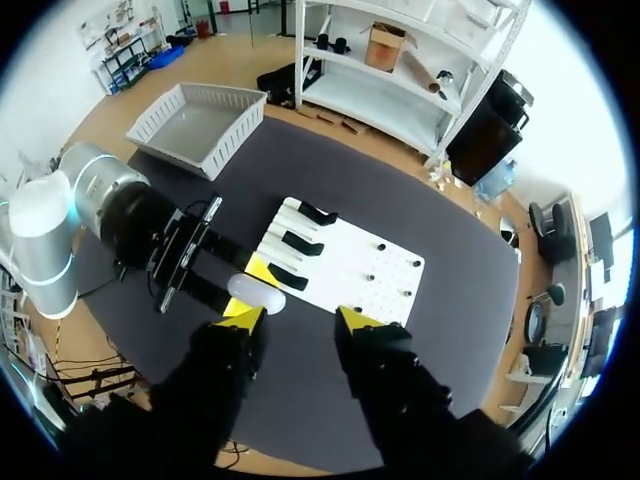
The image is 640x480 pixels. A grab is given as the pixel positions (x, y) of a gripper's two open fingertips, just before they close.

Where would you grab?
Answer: [[296, 258], [307, 236]]

